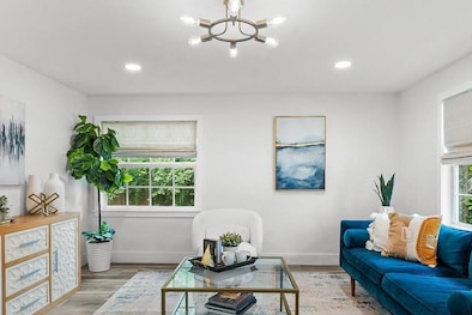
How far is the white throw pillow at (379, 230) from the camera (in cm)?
357.8
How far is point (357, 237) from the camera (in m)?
3.826
